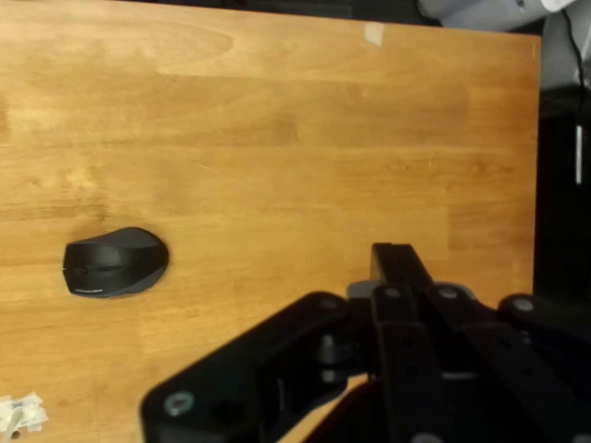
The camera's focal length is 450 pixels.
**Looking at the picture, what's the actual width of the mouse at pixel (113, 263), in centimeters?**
approximately 6.5 cm

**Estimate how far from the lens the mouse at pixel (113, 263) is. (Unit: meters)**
approximately 0.454 m

